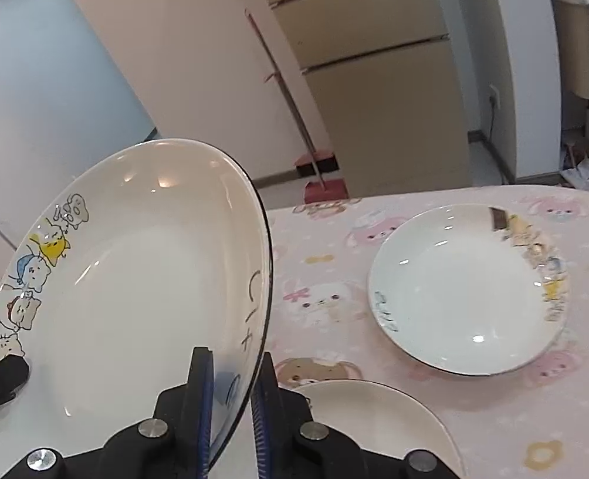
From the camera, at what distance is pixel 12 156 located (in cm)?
200.9

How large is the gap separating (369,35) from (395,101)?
0.809 ft

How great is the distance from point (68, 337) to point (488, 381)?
1.047ft

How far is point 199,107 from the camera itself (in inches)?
68.29

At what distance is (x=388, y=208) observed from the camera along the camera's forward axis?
467 mm

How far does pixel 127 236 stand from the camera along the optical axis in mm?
190

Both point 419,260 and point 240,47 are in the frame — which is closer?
point 419,260

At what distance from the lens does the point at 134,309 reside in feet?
0.540

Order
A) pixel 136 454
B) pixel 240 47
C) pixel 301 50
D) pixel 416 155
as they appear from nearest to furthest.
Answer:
pixel 136 454 → pixel 301 50 → pixel 416 155 → pixel 240 47

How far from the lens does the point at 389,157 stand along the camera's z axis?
130.7 cm

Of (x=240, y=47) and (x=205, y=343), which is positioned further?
(x=240, y=47)

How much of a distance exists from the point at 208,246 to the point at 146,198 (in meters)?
0.060

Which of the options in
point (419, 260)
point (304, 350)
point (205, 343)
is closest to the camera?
point (205, 343)

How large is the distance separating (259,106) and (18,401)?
1.721 m

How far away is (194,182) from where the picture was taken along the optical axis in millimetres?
173

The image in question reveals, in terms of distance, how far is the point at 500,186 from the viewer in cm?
42.3

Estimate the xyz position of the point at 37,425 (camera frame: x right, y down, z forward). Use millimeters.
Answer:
(-133, 99, 137)

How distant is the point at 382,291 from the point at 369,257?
3.00 inches

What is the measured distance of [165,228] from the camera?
0.589 feet

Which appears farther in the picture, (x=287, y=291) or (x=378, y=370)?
(x=287, y=291)

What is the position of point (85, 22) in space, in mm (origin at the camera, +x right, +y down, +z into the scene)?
(-1961, -2286, 2722)

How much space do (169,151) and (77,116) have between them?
3.249 meters

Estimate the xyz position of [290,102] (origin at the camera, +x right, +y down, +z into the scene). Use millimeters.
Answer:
(-1, -576, 1448)
